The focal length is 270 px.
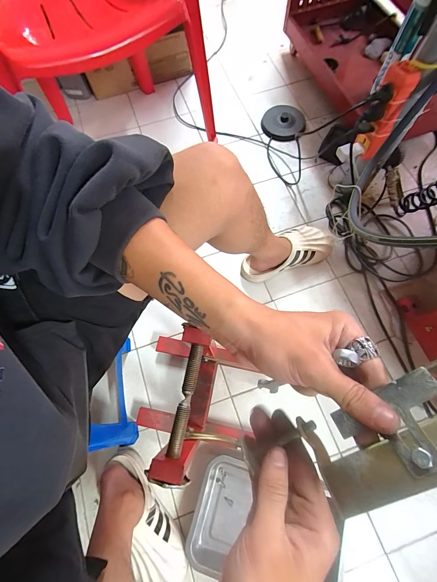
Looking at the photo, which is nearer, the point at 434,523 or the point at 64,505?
the point at 64,505

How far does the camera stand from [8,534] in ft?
0.75

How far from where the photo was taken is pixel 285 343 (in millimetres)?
198

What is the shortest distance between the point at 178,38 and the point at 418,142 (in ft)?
3.35

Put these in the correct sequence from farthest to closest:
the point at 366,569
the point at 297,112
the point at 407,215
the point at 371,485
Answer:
the point at 297,112 → the point at 407,215 → the point at 366,569 → the point at 371,485

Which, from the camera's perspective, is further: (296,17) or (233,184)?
(296,17)

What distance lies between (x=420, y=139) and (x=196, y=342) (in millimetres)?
1246

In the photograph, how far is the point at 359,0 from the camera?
1315mm

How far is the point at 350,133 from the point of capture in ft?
2.33

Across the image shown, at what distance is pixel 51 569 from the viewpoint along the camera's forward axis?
0.940 feet

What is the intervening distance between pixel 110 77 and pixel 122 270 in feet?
4.17

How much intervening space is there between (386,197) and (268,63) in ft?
2.94

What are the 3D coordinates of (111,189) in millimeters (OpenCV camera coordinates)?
(-85, -81, 217)

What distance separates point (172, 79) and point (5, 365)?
1.47m

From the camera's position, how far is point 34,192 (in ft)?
0.73

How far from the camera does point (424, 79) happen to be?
0.58m

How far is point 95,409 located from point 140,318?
0.854ft

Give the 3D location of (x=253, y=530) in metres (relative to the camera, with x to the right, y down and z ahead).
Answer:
(0.023, 0.160, 0.183)

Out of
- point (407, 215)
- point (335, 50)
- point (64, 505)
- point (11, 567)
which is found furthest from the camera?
point (335, 50)

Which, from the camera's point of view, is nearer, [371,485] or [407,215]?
[371,485]

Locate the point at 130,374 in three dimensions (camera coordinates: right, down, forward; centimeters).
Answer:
(-23.7, 22.5, 73.6)

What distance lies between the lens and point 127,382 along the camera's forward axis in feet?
2.38

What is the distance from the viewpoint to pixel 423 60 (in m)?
0.57
